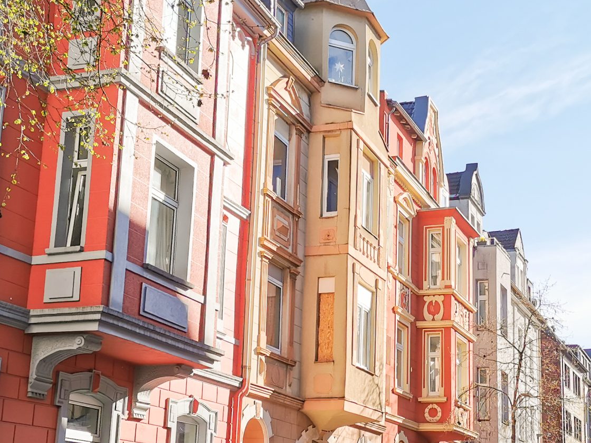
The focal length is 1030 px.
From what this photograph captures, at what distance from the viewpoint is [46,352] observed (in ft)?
50.3

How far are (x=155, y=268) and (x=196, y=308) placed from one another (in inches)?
64.0

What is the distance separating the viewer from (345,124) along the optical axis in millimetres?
25846

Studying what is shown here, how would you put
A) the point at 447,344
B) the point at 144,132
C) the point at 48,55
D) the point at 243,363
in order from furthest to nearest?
1. the point at 447,344
2. the point at 243,363
3. the point at 144,132
4. the point at 48,55

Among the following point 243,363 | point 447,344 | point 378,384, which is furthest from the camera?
point 447,344

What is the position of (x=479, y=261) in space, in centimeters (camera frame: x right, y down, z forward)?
(836, 183, 4611)

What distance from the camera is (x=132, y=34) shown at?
12.1m

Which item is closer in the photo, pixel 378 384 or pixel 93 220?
pixel 93 220

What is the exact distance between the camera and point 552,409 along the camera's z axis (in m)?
52.0

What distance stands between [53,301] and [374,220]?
13.7m

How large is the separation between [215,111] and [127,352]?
5.49m

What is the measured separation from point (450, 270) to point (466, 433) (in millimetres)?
5402

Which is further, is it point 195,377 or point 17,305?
point 195,377

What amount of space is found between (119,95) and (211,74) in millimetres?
2601

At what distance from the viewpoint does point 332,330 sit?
24.7 m

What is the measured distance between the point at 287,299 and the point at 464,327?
12.1 metres

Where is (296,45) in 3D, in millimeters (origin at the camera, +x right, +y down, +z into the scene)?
(71, -4503, 26934)

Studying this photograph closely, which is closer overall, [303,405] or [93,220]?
[93,220]

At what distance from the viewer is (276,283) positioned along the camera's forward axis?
2421 cm

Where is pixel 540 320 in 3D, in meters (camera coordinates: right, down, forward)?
(9.21, 3.71, 37.83)

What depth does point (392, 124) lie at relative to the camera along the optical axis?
33.1 metres

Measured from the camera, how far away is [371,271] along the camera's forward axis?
26596mm

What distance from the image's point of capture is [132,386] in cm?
1745
